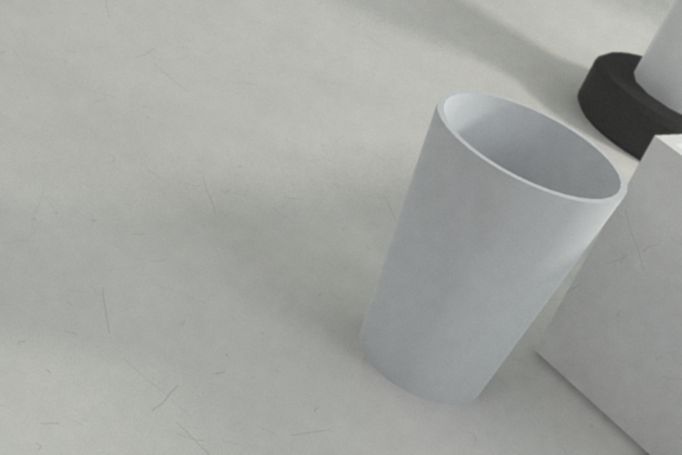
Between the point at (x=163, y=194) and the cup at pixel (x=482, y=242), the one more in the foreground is the cup at pixel (x=482, y=242).
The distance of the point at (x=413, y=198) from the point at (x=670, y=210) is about 5in.
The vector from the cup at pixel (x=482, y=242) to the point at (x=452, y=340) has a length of 2in.
